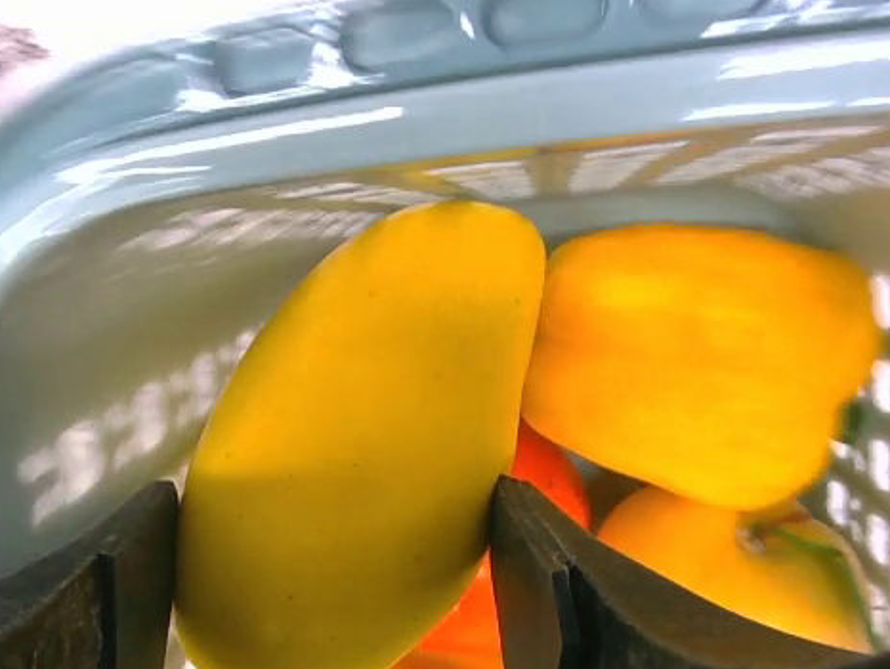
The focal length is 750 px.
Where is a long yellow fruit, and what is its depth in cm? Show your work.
Position in the image: (350, 459)
Endpoints: (214, 409), (491, 489)
Apparent size = √((491 − 214)² + (489 − 409)²) = 288 px
Actual size ≈ 5.4 cm
Depth = focal length × actual size / apparent size = 750 × 5.4 / 288 = 14.1 cm
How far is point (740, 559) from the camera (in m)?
0.19
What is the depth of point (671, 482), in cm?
19.0
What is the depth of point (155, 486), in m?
0.14
